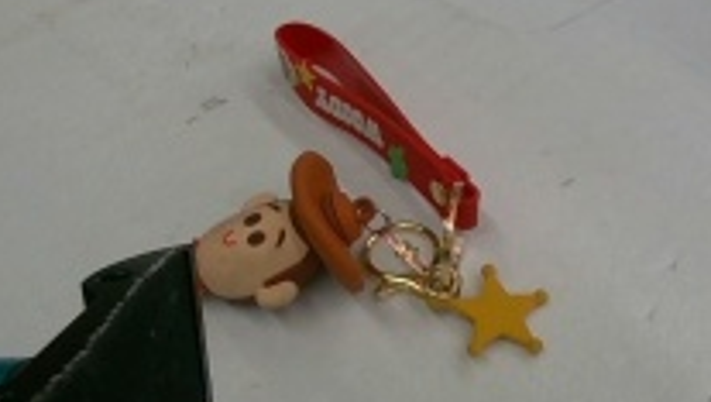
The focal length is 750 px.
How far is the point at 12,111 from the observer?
0.281 m

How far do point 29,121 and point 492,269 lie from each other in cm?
17.3

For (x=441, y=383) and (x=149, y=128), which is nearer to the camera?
(x=441, y=383)

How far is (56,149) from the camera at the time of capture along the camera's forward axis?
264 millimetres

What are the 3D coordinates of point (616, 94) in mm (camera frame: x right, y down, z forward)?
(91, -37, 254)

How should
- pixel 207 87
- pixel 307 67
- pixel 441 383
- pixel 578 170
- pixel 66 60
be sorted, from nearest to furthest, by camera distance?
pixel 441 383 < pixel 578 170 < pixel 307 67 < pixel 207 87 < pixel 66 60

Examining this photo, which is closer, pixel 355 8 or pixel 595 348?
pixel 595 348

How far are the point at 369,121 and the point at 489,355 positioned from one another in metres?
0.085

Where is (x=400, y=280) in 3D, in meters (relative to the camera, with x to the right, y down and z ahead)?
(0.013, 0.022, 0.207)

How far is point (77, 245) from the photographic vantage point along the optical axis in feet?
0.765

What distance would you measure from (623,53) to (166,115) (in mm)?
164

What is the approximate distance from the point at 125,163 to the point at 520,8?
158mm

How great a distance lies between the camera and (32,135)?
0.271 metres

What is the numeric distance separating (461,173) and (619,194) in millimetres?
53

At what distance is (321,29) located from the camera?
0.876 feet

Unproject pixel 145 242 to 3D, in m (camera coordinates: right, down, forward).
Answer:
(-0.062, 0.013, 0.231)

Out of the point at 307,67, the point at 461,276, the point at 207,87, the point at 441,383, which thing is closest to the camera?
the point at 441,383

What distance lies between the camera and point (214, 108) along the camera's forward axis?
27.0 cm

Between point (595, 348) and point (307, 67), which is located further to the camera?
point (307, 67)

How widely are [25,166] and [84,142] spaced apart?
0.065 feet

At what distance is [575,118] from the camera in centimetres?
24.8

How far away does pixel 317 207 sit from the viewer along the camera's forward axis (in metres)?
0.195

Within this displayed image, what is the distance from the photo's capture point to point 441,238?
217 millimetres
